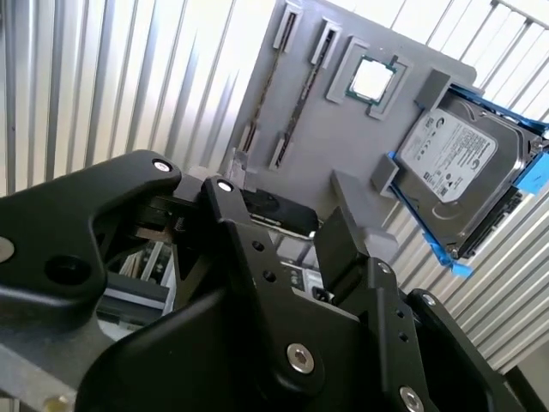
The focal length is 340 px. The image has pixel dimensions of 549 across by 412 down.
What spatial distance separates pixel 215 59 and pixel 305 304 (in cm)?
29.6

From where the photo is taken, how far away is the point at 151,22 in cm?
30.4

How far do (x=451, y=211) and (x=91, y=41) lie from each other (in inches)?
13.74

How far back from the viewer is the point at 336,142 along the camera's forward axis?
0.359 metres

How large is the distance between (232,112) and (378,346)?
0.997ft

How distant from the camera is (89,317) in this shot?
60 millimetres

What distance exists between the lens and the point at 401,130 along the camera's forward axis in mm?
353

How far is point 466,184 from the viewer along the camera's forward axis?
0.256 meters

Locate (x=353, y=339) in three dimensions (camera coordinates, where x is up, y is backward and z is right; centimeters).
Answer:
(-3.2, -8.2, 1.9)

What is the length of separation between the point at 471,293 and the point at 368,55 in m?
0.379

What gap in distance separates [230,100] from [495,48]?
0.854 ft

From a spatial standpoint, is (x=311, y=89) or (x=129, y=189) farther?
(x=311, y=89)

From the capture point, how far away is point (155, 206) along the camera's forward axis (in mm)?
100

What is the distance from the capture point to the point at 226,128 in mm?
355

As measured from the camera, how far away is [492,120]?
249mm

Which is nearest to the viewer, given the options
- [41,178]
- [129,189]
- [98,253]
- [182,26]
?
[98,253]

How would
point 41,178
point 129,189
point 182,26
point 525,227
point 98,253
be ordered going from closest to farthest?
point 98,253 < point 129,189 < point 182,26 < point 41,178 < point 525,227

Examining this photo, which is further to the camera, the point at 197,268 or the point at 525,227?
the point at 525,227

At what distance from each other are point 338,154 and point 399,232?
0.470 feet

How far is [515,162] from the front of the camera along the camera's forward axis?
0.726ft

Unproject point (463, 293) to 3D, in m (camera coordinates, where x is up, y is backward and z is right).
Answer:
(-0.128, -0.490, 0.277)

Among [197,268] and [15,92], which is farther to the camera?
[15,92]

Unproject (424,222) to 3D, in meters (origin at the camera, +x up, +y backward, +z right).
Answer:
(-0.015, -0.290, 0.129)
